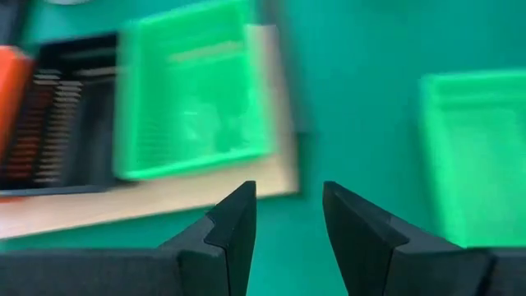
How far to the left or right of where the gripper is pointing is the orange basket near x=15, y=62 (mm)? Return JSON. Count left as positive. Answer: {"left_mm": 250}
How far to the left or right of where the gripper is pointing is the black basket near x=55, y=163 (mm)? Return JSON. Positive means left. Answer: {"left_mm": 228}
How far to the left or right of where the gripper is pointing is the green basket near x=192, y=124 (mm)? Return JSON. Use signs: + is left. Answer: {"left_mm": 84}
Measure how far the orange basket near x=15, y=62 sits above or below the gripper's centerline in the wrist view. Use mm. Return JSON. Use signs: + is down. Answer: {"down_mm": -48}
